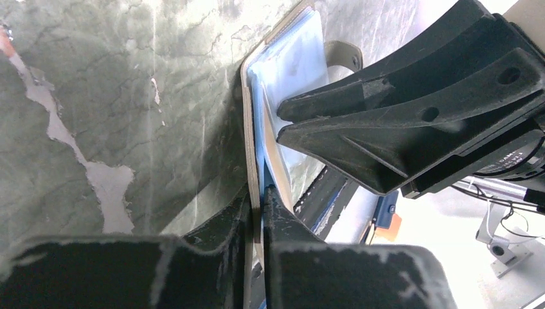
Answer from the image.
From the viewpoint of this photo, pixel <460, 28> is 14 centimeters away.
From the viewpoint of this photo, pixel <16, 132> is 8 centimeters away.
From the viewpoint of this photo, pixel <274, 87> is 18 centimeters away.
From the viewpoint of this photo, pixel <469, 266> is 82 centimeters away.
From the viewpoint of this photo, pixel <415, 217> is 100 centimeters away.
